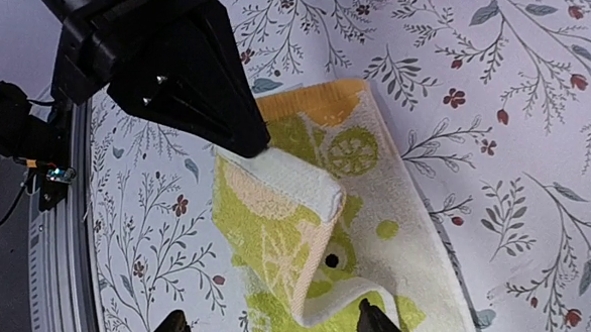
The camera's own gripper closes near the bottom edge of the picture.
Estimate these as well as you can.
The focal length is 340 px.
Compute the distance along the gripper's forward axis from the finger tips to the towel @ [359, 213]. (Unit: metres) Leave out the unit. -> 0.120
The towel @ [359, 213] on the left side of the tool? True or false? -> false
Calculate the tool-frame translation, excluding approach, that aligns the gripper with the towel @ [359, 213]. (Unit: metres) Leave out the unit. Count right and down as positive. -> (0.059, 0.046)
